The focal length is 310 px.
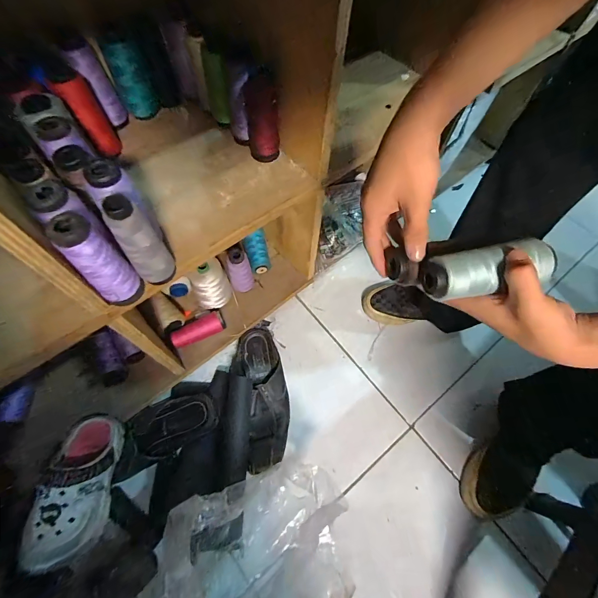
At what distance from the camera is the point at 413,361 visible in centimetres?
74.1

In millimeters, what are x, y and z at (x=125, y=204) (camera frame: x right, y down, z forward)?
(-156, -84, 283)

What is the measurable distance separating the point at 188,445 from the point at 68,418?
0.22 m

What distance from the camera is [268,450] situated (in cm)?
59.2

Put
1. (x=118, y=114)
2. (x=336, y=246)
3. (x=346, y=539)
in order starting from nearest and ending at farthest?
(x=118, y=114) < (x=346, y=539) < (x=336, y=246)

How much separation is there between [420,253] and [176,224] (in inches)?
12.13

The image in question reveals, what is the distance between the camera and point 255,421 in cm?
61.6

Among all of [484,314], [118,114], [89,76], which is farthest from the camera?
[118,114]

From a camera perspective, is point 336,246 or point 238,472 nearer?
point 238,472

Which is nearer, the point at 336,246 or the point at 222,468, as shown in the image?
the point at 222,468

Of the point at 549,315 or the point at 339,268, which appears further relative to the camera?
the point at 339,268

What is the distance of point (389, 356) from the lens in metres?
0.73

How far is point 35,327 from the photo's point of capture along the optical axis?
1.149 feet

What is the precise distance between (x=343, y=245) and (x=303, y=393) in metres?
0.35

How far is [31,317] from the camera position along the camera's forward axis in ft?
1.17

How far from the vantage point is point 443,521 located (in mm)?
585

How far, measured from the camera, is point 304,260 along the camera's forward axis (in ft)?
2.26

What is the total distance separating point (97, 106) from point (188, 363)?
44.7 cm

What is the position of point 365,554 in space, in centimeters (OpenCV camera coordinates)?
(11.6, 44.6, 54.8)

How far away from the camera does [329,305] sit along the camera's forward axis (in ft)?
2.53

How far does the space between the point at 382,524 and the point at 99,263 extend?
0.62 metres

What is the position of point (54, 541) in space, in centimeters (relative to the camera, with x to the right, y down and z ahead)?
(-33.2, 32.9, 42.6)

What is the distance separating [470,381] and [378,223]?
581 mm
